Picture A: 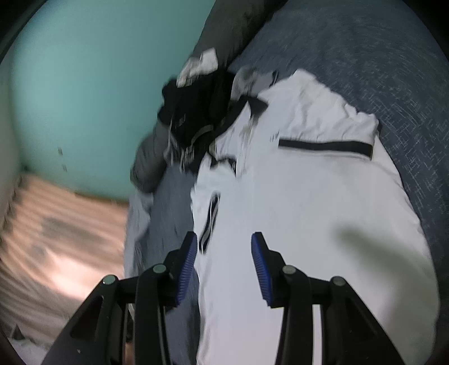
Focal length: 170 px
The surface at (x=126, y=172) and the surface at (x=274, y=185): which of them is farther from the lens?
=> The surface at (x=126, y=172) is further.
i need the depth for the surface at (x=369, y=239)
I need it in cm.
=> About 12.9 centimetres from the camera.
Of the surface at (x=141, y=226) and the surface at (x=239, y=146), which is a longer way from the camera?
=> The surface at (x=141, y=226) is further away.
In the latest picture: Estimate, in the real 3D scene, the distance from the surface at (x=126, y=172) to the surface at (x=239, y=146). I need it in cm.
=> I'd say 157.9 centimetres.
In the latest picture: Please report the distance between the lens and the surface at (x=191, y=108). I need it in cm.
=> Estimated at 54.8 centimetres.
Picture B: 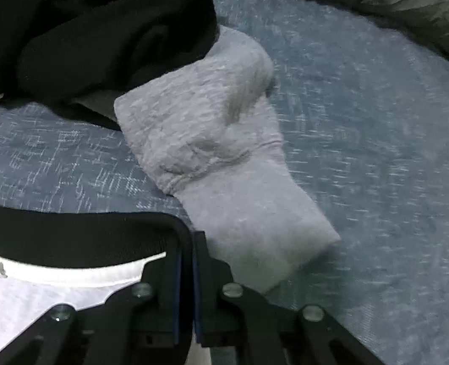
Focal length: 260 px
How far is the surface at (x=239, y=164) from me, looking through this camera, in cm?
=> Maybe 15.6 centimetres.
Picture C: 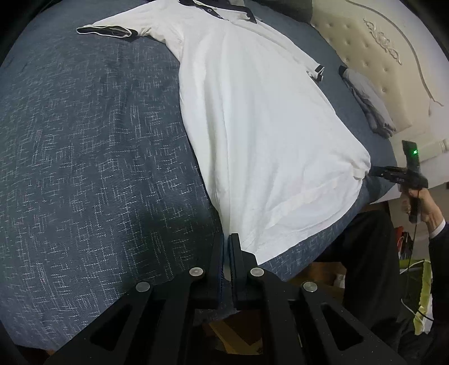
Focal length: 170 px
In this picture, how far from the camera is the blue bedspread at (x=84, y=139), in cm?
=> Depth: 13.8 centimetres.
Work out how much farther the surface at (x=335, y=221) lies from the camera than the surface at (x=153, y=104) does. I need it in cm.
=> 7.8 centimetres more distance.
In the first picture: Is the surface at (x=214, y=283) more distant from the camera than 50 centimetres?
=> no
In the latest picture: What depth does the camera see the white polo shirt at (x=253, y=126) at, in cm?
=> Roughly 22.2 centimetres.
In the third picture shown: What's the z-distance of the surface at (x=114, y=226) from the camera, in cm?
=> Depth: 13.9 centimetres.
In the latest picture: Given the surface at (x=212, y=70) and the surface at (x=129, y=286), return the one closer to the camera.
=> The surface at (x=129, y=286) is the nearer one.
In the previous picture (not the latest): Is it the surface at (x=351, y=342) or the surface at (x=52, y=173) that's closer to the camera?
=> Going with the surface at (x=351, y=342).
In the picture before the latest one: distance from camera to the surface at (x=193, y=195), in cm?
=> Maybe 14.6 centimetres.
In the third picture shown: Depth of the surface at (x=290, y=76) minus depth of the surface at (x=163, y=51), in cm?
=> The surface at (x=290, y=76) is farther by 10.6 centimetres.
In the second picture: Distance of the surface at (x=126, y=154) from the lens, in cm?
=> Depth: 16.7 centimetres.
